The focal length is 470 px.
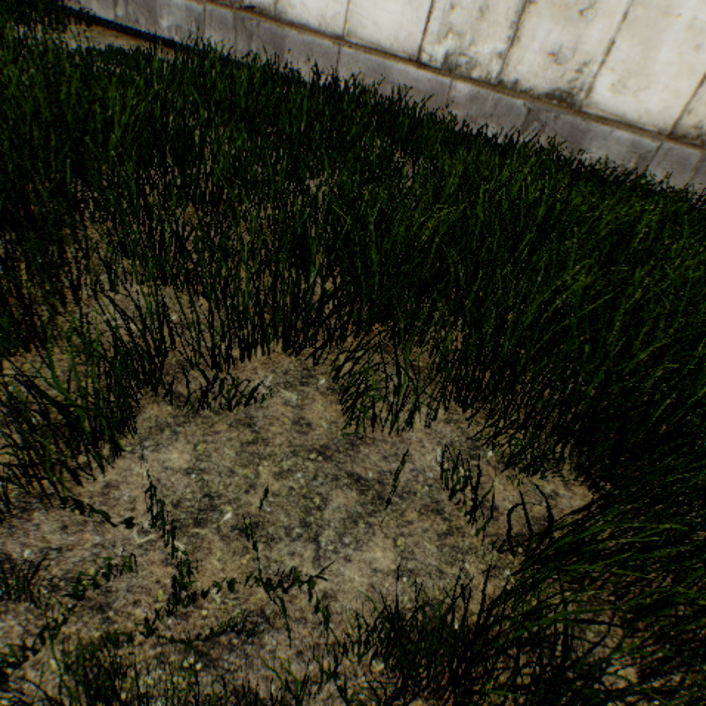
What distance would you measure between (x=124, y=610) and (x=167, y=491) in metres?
0.50

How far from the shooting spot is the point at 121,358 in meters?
2.08

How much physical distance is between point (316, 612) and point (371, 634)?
0.76 feet

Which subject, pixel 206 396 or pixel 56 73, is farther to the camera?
pixel 56 73

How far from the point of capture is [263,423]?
2.35 m

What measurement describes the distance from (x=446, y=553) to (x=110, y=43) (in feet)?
31.8

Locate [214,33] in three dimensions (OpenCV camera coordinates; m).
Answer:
(-2.33, -5.29, 8.21)

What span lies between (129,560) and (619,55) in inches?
317

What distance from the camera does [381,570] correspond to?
1.87 m

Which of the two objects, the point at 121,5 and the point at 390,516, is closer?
the point at 390,516

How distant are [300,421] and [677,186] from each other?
728 centimetres

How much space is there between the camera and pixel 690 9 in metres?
6.21

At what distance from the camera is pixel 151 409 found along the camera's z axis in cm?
226

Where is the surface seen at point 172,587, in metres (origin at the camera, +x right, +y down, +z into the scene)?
(-0.62, 0.80, 1.53)

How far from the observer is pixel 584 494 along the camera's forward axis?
2459 millimetres

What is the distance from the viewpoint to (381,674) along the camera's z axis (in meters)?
1.57

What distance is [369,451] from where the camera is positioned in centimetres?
237

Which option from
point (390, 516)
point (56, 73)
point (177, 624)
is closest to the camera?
point (177, 624)

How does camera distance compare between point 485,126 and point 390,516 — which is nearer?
point 390,516

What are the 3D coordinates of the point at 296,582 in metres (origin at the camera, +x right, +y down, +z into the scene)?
(-0.21, 0.86, 1.69)

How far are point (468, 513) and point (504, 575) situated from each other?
11.4 inches

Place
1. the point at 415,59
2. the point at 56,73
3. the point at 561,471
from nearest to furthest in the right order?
the point at 561,471 < the point at 56,73 < the point at 415,59

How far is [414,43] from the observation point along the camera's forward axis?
7352 mm
